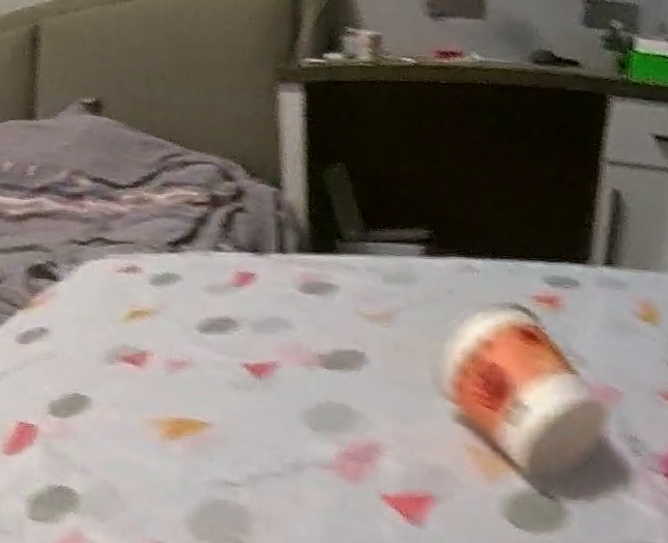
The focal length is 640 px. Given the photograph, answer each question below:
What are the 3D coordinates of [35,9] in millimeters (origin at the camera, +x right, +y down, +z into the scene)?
(-1085, -949, 1929)

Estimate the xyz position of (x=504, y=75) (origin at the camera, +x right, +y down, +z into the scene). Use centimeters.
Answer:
(34.1, -42.8, 127.3)

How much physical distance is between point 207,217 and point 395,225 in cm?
57.1

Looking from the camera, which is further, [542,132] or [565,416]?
[542,132]

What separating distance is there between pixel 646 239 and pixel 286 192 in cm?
82.1

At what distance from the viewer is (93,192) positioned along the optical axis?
1497 mm

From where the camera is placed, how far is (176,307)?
0.538 m

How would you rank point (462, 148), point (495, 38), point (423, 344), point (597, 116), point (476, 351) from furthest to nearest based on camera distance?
1. point (495, 38)
2. point (462, 148)
3. point (597, 116)
4. point (423, 344)
5. point (476, 351)

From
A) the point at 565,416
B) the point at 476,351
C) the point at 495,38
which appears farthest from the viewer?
the point at 495,38

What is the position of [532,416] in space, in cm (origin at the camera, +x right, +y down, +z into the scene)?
(9.2, 6.6, 27.7)

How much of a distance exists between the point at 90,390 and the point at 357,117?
129.5 cm

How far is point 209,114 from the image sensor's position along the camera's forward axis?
1.674 m

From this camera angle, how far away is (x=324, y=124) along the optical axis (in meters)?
1.576

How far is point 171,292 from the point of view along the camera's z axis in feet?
1.869

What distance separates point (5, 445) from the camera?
0.360m

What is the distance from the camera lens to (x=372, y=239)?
165.8 centimetres

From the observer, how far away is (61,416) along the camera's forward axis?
1.269 ft

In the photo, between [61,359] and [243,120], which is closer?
[61,359]

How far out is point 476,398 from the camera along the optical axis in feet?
1.009

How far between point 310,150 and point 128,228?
0.451 m

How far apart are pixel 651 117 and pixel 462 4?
2.535 ft

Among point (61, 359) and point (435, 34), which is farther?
point (435, 34)

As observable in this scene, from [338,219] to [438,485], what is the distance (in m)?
1.368
